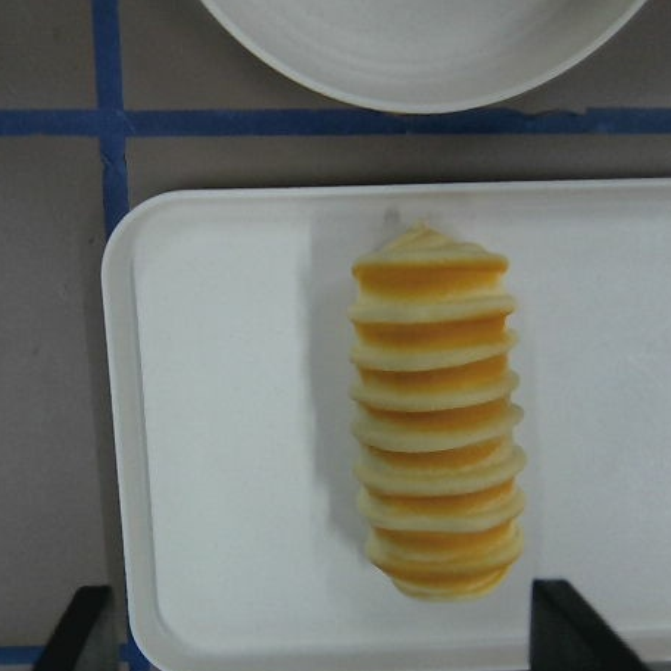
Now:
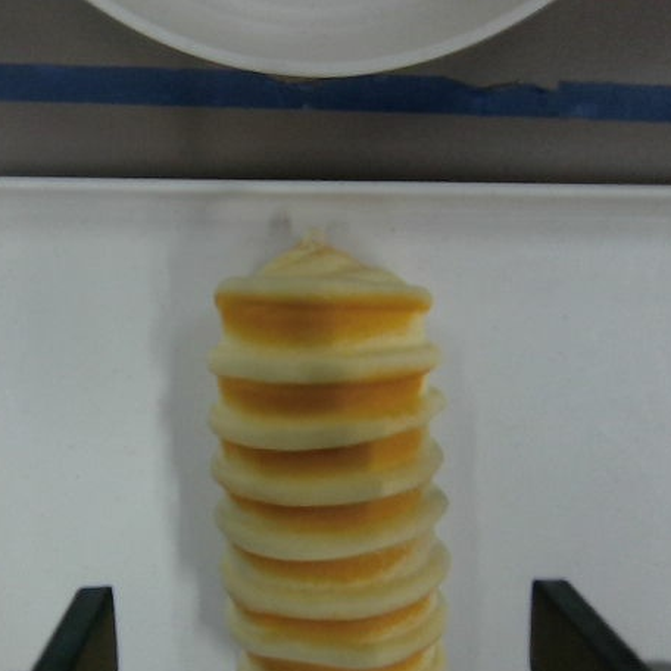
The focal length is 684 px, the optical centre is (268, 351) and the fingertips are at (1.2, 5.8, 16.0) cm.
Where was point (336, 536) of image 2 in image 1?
[450, 432]
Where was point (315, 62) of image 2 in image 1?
[419, 103]
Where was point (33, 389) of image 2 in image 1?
[209, 346]
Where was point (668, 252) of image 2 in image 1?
[670, 226]
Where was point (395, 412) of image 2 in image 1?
[490, 341]
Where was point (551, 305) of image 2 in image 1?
[589, 267]
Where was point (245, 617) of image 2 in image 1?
[377, 501]
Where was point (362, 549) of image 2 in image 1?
[469, 441]
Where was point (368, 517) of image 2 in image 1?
[472, 418]
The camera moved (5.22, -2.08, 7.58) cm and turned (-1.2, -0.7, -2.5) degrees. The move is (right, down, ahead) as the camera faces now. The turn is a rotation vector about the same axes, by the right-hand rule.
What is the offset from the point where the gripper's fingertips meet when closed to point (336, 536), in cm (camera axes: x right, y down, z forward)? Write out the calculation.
Match in image 1: (450, 432)
Lens distortion: small
Without the rotation = (450, 432) rotated by (1.2, 0.7, 2.5) degrees = (455, 426)
Parallax in x = 455 - 336 = 119 px
Pixels from centre = 455 - 268 = 187 px
Depth = (focal length * move right - pixels from centre * move ahead) / parallax = (684 * 5.22 - 187 * 7.58) / 119 = (3570.48 - 1417.46) / 119 = 2153.02 / 119 = 18.1 cm
Right of the camera = (x - centre x) * depth / focal length = (336 - 268) * 18.1 / 684 = 1.8 cm
Down from the camera = (y - centre y) * depth / focal length = (536 - 351) * 18.1 / 684 = 4.9 cm
Offset = (right, down, depth) - fingertips = (1.8, 4.9, 18.1) - (1.2, 5.8, 16.0) = (0.6, -0.9, 2.1) cm
Between the fingers? no
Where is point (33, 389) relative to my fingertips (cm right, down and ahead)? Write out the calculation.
Match in image 1: (209, 346)
Lens distortion: small
Without the rotation = (209, 346) rotated by (1.2, 0.7, 2.5) degrees = (218, 329)
Parallax in x = 218 - 33 = 185 px
Pixels from centre = 218 - 268 = -50 px
Depth = (focal length * move right - pixels from centre * move ahead) / parallax = (684 * 5.22 - (-50) * 7.58) / 185 = (3570.48 - (-379)) / 185 = 3949.48 / 185 = 21.3 cm
Right of the camera = (x - centre x) * depth / focal length = (33 - 268) * 21.3 / 684 = -7.3 cm
Down from the camera = (y - centre y) * depth / focal length = (389 - 351) * 21.3 / 684 = 1.2 cm
Offset = (right, down, depth) - fingertips = (-7.3, 1.2, 21.3) - (1.2, 5.8, 16.0) = (-8.5, -4.6, 5.3) cm
Between the fingers? no
